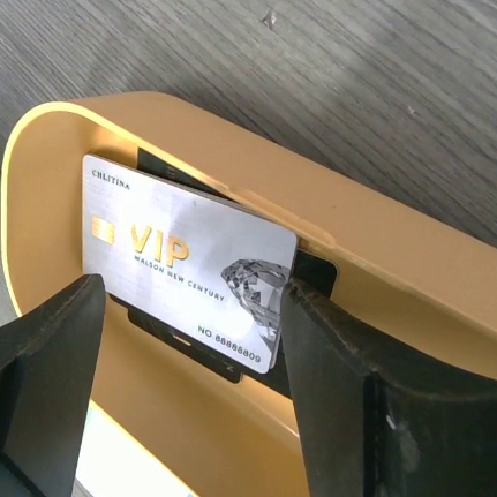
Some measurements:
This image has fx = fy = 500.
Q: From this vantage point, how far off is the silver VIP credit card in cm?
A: The depth is 16.2 cm.
